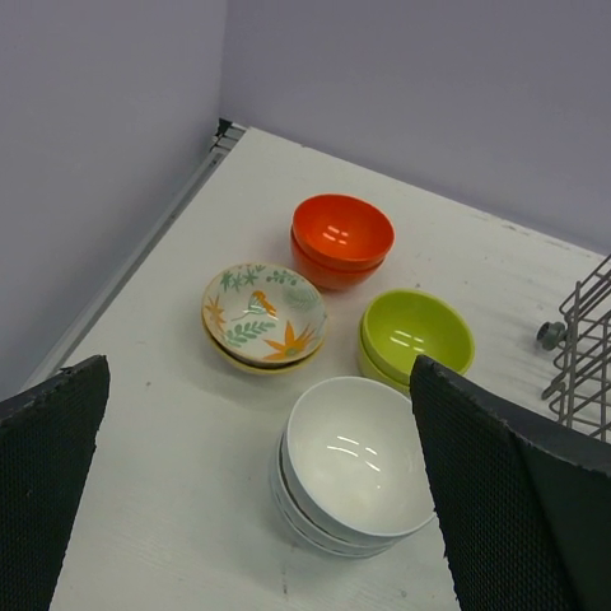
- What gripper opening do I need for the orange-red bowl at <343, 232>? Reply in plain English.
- roughly 11.3 cm
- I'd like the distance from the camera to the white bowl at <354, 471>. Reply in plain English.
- I'd say 39.4 cm.
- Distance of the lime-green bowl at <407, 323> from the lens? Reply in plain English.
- It's about 52.3 cm away.
